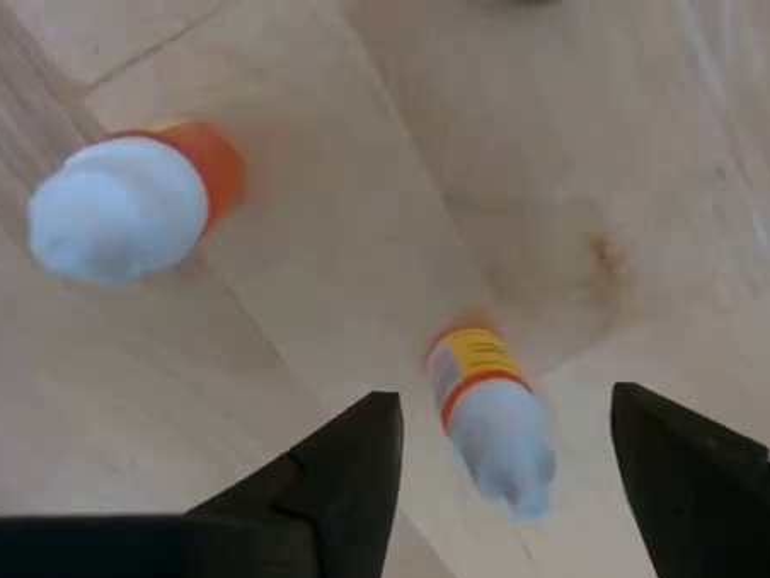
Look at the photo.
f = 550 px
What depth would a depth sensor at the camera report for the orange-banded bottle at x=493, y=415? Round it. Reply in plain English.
The orange-banded bottle at x=493, y=415 sits 10 centimeters from the camera.
